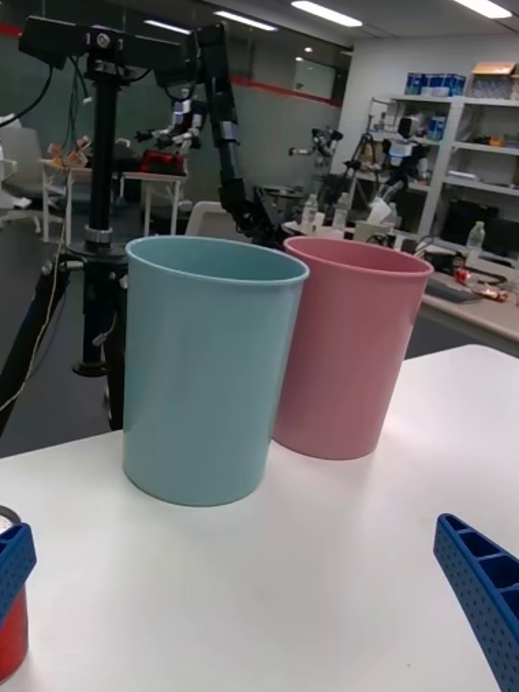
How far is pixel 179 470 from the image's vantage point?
18.82 inches

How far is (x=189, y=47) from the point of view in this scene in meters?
0.792

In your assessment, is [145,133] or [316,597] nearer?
[316,597]

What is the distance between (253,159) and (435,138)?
2432mm

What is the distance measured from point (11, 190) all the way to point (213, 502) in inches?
210.21

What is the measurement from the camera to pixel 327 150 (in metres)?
7.551

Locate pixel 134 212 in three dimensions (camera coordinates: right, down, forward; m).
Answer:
(-1.476, -1.569, 6.374)

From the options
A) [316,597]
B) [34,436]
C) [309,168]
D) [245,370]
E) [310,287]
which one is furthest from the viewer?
[309,168]

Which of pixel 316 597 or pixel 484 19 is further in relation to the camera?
pixel 484 19

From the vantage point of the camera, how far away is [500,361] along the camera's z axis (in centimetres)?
103.9

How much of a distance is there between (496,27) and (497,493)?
776.4 cm

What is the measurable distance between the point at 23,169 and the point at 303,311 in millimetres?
5224

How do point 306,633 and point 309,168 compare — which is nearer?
point 306,633

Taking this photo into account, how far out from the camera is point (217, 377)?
44.3 centimetres

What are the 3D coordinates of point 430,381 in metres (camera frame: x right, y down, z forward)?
(0.281, 0.059, 0.889)

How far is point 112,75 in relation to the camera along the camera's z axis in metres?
0.769

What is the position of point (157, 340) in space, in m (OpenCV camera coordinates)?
(-0.084, -0.004, 0.440)

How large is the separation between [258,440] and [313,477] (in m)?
0.107

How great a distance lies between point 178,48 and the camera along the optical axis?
0.756 m

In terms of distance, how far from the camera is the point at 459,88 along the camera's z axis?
23.535 ft

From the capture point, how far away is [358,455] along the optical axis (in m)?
0.625

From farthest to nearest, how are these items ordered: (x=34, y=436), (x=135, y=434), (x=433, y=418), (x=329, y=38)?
(x=329, y=38)
(x=34, y=436)
(x=433, y=418)
(x=135, y=434)

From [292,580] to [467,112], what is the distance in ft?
25.977
